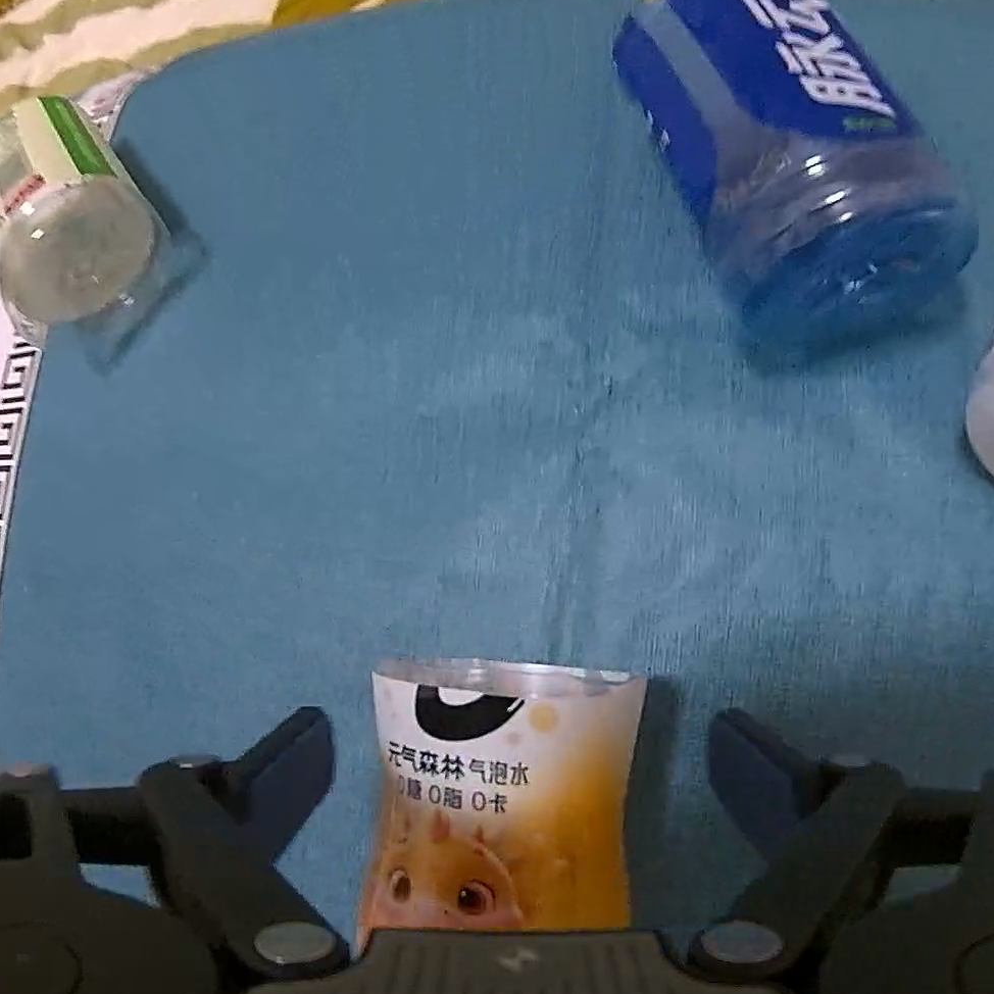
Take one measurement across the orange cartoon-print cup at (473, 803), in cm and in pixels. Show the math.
Physical size ≈ 4.9 cm
Edges: (379, 798), (625, 812)
Size in pixels = sqrt((625 - 379)^2 + (812 - 798)^2) = 246 px
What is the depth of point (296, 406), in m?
0.22
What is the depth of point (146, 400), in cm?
24.3
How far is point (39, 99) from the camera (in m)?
0.23
